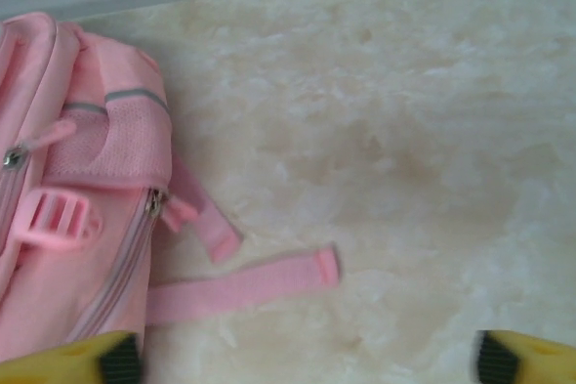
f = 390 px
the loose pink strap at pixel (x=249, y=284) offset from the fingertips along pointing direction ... 6.1 inches.
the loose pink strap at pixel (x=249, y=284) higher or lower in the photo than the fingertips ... Higher.
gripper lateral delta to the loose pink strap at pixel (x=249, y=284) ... Left 1.6 inches.
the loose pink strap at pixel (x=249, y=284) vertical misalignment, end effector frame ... Down 3.9 inches.
